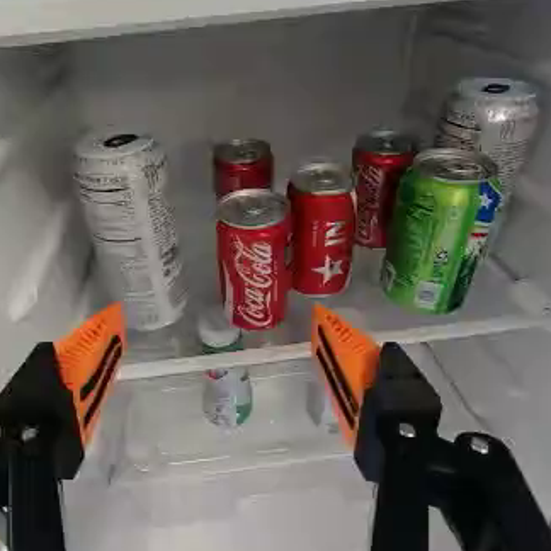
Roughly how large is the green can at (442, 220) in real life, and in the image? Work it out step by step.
True size ≈ 12.3 cm
Endpoints: (420, 310), (460, 150)
Size in pixels = √((460 − 420)² + (310 − 150)²) = 165 px
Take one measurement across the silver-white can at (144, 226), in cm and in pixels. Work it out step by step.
True size ≈ 5.9 cm
Endpoints: (92, 235), (174, 222)
Size in pixels = √((174 − 92)² + (235 − 222)²) = 83 px
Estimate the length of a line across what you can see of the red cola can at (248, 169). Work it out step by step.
True size ≈ 5.5 cm
Endpoints: (213, 169), (272, 169)
Size in pixels = 272 − 213 = 59 px
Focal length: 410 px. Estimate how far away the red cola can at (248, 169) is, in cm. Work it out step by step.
Distance from the camera = focal length × true size ÷ size in pixels = 410 × 5.5 ÷ 59 = 38.2 cm
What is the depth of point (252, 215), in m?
0.289
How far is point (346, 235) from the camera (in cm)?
32.6
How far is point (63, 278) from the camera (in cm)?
33.8
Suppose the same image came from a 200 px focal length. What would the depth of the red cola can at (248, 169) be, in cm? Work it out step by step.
Distance from the camera = focal length × true size ÷ size in pixels = 200 × 5.5 ÷ 59 = 18.6 cm
